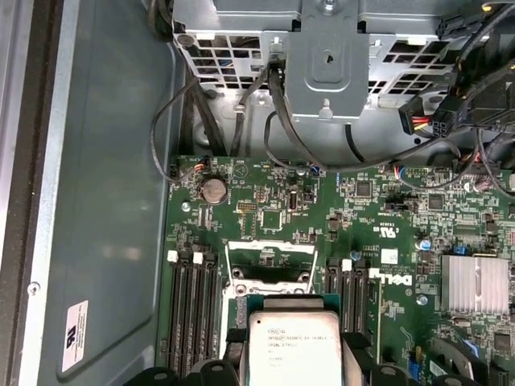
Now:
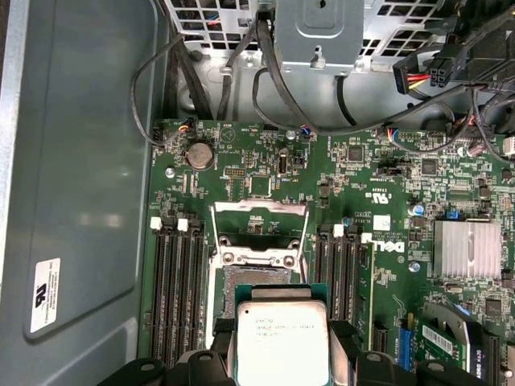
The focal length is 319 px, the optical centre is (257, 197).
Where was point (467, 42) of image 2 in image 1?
[468, 94]
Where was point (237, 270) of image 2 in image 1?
hidden
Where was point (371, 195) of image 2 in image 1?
[379, 229]
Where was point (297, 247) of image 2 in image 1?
[307, 279]
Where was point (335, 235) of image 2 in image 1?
[344, 269]
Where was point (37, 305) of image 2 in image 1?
[68, 346]
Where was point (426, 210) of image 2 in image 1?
[433, 244]
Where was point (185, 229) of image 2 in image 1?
[200, 262]
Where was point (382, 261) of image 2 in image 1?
[390, 294]
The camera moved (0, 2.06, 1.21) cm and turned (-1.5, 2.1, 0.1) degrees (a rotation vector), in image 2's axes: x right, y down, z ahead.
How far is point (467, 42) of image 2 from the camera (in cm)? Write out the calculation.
In image 1: (468, 94)
Lens distortion: small
With the camera's turn undone = (468, 94) rotated by (1.5, -2.1, -0.1) degrees = (453, 87)
Shift in y = 87 - 42 = 45 px
Pixels from centre = 87 - 197 = -110 px
Depth = (focal length * move down - pixels from centre * move ahead) / shift = (319 * 2.06 - (-110) * 1.21) / 45 = (657.14 - (-133.1)) / 45 = 790.24 / 45 = 17.6 cm
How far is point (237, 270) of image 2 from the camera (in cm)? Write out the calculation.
In image 1: hidden, so can't triangulate
Estimated depth: about 24.6 cm
